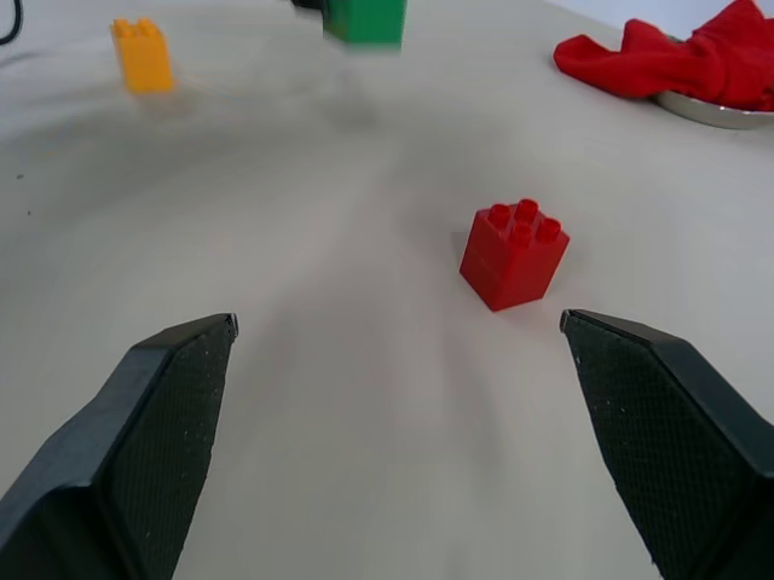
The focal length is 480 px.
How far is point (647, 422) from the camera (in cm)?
7.2
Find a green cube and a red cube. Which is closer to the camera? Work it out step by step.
Green cube: at (367, 23), depth ≈ 24.0 cm
Red cube: at (517, 244), depth ≈ 19.6 cm
Comparison: 19.6 < 24.0
Closer: red cube
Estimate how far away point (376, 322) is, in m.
0.209
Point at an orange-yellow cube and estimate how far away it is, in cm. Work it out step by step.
Position in the image: (140, 47)
Opposite edges: (118, 61), (166, 49)
Size in the image = √((166 - 118)² + (61 - 49)²) = 49 px
Real size ≈ 3.2 cm
Depth = focal length · real size / size in the image = 480 · 3.2 / 49 = 31.3 cm
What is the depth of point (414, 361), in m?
0.196
